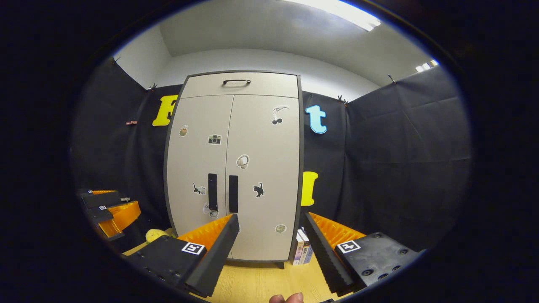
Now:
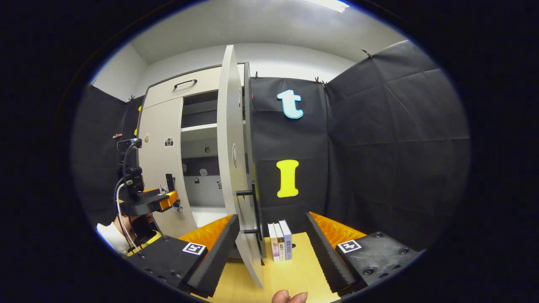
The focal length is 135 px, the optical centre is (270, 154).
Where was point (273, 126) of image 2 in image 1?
hidden
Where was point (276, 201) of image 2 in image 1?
hidden
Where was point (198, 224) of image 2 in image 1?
hidden
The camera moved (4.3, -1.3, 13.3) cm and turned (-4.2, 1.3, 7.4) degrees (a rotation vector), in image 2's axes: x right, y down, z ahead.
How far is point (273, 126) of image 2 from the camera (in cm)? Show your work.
In image 1: hidden, so can't triangulate
Depth by eye ≈ 98.7 cm
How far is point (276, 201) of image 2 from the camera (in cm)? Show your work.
In image 1: hidden, so can't triangulate
Depth by eye ≈ 98.6 cm
